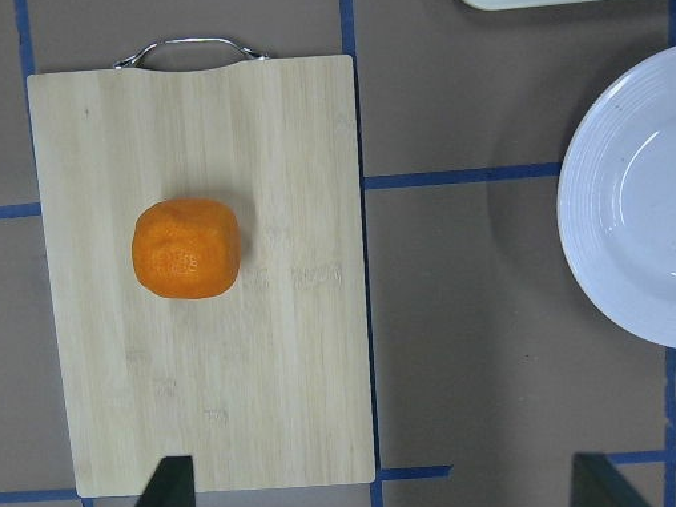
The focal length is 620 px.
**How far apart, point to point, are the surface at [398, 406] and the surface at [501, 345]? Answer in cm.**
roughly 9.5 centimetres

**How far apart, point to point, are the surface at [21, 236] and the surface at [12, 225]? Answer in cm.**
roughly 1.1 centimetres

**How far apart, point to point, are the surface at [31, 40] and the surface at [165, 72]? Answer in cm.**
roughly 10.6 centimetres

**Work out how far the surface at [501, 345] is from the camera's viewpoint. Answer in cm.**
It's 49.0 centimetres away.

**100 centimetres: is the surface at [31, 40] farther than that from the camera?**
No.

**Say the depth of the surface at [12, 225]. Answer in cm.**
It's roughly 47.6 centimetres from the lens.

